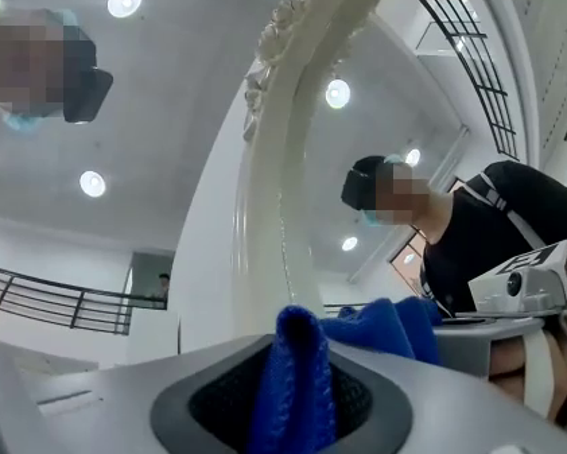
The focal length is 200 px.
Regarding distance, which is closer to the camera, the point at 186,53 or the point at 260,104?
the point at 260,104

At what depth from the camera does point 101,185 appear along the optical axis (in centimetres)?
322.9

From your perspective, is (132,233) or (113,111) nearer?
(113,111)

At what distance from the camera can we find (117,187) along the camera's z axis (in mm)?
3381

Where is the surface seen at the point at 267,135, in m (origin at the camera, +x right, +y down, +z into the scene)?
(-0.018, -0.102, 0.216)

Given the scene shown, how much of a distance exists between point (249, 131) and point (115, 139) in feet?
13.928

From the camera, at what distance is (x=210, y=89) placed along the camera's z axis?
9.790 feet

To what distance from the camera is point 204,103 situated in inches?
121.47

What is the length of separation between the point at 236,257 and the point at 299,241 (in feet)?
0.197

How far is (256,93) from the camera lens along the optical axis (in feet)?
0.756

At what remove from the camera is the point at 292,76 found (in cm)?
21.8

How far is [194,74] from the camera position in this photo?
2.752 meters

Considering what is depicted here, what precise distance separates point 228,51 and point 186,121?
1370 millimetres

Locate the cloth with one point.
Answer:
(291,423)

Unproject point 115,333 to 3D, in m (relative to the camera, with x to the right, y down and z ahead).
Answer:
(-2.845, 1.771, 2.620)

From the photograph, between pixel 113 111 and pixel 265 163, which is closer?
pixel 265 163

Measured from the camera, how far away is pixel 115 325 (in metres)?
2.720

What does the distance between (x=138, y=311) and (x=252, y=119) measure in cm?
114.9
